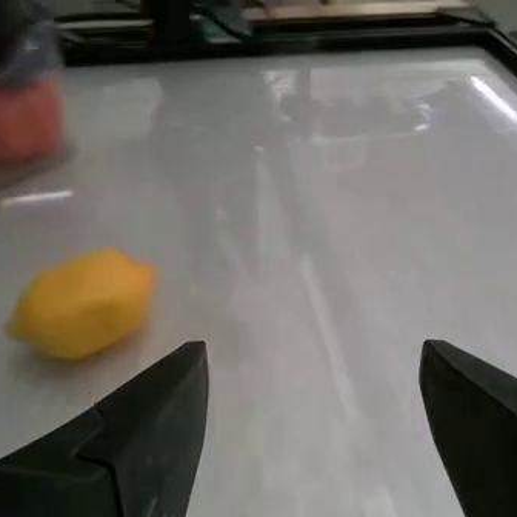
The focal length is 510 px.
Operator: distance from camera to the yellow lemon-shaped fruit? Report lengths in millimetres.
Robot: around 242 mm
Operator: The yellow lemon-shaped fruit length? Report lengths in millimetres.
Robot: around 74 mm
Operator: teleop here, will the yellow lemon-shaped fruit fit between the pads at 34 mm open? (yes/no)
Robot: no
